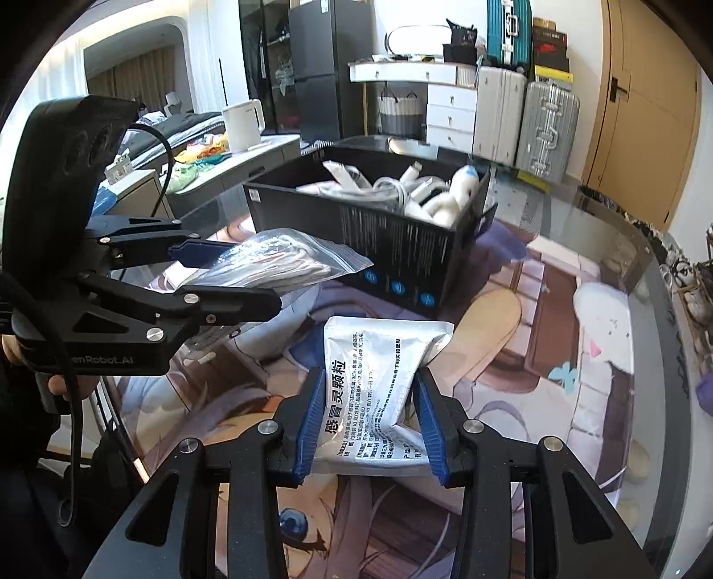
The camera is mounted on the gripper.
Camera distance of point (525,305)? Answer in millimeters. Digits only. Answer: 196
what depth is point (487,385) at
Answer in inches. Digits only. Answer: 6.1
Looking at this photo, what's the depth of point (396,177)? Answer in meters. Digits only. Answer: 0.245
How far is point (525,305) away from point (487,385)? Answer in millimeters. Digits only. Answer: 85
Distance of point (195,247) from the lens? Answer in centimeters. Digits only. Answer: 14.4
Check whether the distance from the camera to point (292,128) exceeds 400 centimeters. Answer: No.
